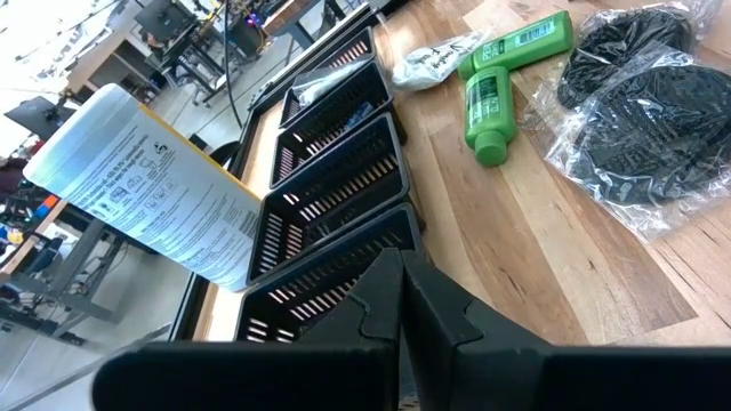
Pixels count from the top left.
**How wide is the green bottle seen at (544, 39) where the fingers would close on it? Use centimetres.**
3.1

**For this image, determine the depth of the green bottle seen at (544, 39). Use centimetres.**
30.5

